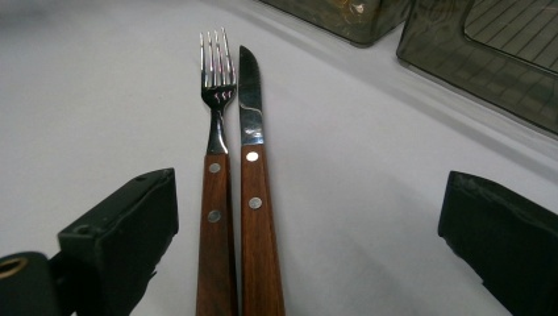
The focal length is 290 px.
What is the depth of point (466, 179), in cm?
7.6
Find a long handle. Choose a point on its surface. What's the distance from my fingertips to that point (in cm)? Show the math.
Where the fingertips would meet: pixel (301, 174), depth ≈ 11.2 cm
Long handle: pixel (217, 299), depth ≈ 10.6 cm
Ahead = object depth - fingertip depth = 10.6 - 11.2 = -0.6 cm
Right of the fingertips ≈ -3.2 cm
Down from the fingertips ≈ 4.6 cm
Straight-line distance = √(ahead² + right² + down²) = √((-0.6)² + (-3.2)² + 4.6²) = 5.6 cm
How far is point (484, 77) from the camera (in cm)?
16.2
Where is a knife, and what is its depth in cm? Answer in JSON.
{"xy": [262, 290], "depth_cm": 10.7}
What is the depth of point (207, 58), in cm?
21.8
